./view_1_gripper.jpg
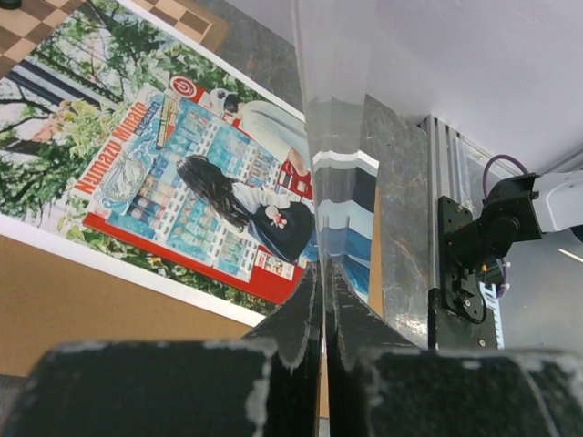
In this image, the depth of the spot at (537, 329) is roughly 57.3 centimetres.
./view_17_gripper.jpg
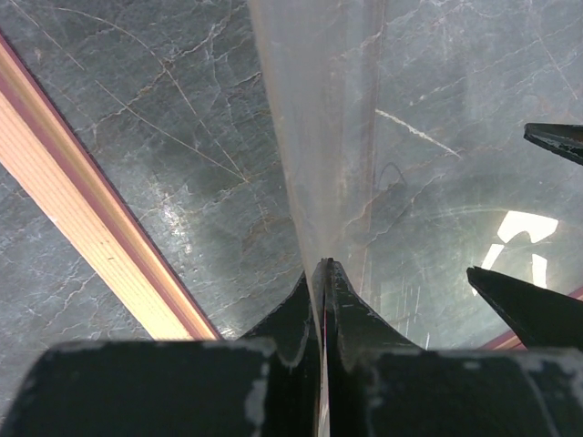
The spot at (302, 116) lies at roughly 19.7 centimetres from the camera.
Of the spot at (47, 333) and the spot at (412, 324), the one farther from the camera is the spot at (412, 324).
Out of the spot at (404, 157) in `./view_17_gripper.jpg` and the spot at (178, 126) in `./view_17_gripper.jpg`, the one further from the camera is the spot at (404, 157) in `./view_17_gripper.jpg`.
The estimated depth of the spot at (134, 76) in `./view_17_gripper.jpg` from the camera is 16.6 centimetres.
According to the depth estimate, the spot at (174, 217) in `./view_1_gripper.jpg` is 37.0 centimetres from the camera.
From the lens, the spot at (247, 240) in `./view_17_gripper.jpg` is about 21.4 centimetres away.
